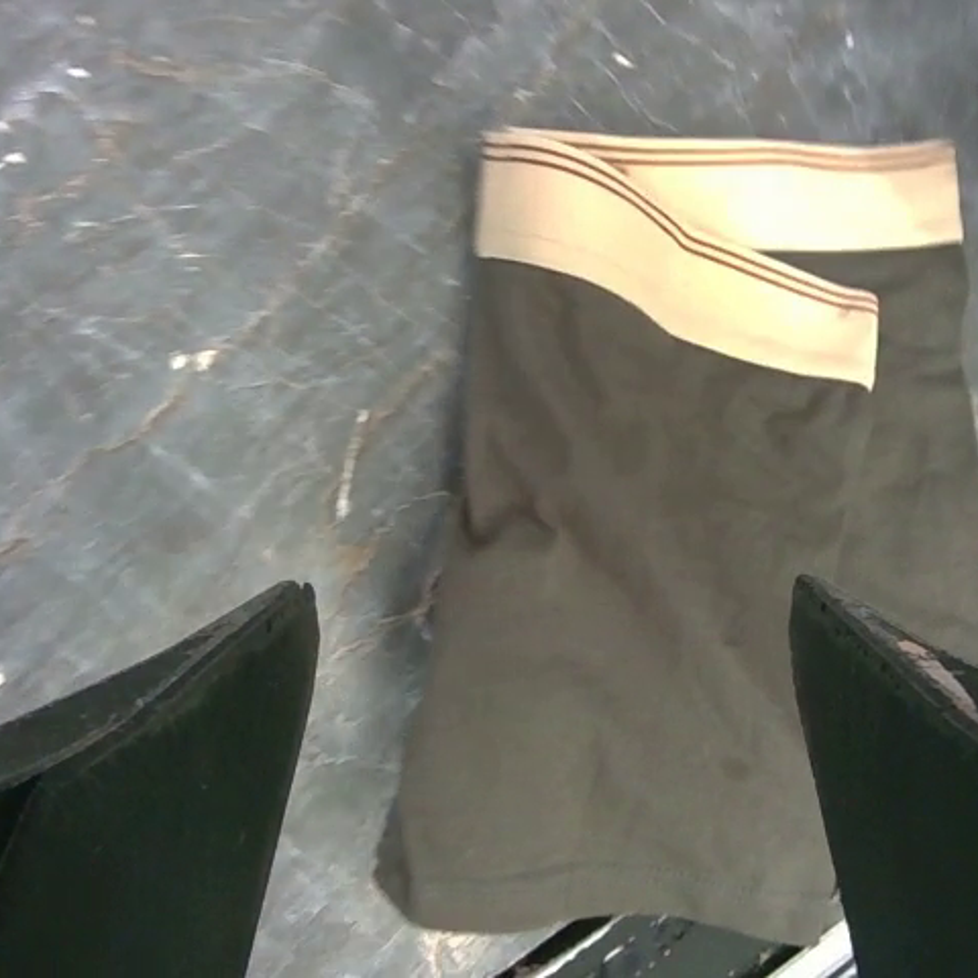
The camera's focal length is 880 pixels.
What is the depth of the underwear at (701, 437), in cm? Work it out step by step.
Actual size ≈ 24.5 cm
Endpoints: (685, 918), (711, 140)
Size in pixels = √((711 - 685)² + (918 - 140)²) = 778 px
Distance = focal length × actual size / size in pixels = 880 × 24.5 / 778 = 27.7 cm
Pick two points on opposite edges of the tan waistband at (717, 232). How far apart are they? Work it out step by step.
Actual size ≈ 6.9 cm
Endpoints: (714, 350), (721, 140)
Size in pixels = √((721 - 714)² + (350 - 140)²) = 210 px
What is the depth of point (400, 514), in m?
0.271
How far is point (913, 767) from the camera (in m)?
0.098
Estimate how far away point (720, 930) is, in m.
0.286
